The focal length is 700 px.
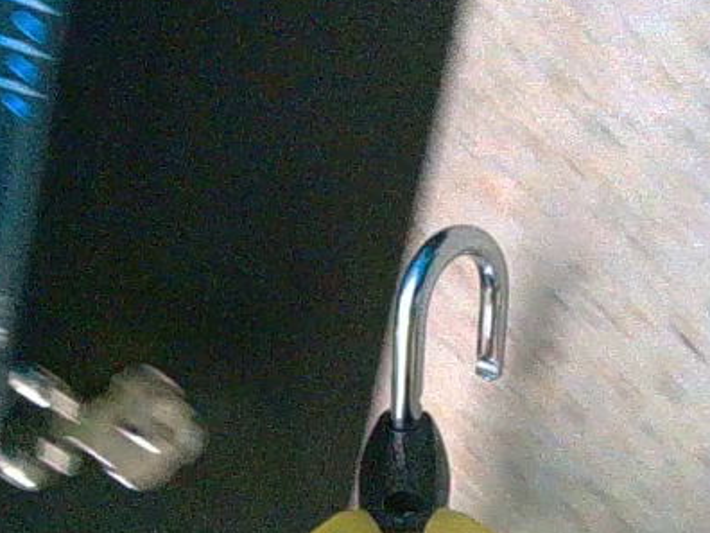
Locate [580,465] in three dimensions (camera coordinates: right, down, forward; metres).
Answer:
(0.037, 0.033, 0.113)

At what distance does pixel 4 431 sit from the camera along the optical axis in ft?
0.43

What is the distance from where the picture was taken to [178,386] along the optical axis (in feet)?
0.48

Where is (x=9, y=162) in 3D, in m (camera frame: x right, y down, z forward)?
(-0.240, -0.072, 0.506)

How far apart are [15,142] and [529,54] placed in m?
0.43

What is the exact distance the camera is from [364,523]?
86mm

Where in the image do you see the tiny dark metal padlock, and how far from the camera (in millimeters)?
[404,469], 97 millimeters

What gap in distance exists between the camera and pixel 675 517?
9.5 cm

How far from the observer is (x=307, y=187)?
160mm

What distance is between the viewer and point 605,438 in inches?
4.29

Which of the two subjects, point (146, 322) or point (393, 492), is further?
point (146, 322)

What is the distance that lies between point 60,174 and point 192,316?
37mm

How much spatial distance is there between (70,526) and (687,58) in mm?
139

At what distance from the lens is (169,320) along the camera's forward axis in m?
0.15

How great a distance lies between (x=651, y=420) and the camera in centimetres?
10.2

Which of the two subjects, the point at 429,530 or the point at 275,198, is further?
the point at 275,198

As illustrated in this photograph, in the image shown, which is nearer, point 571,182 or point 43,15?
point 571,182
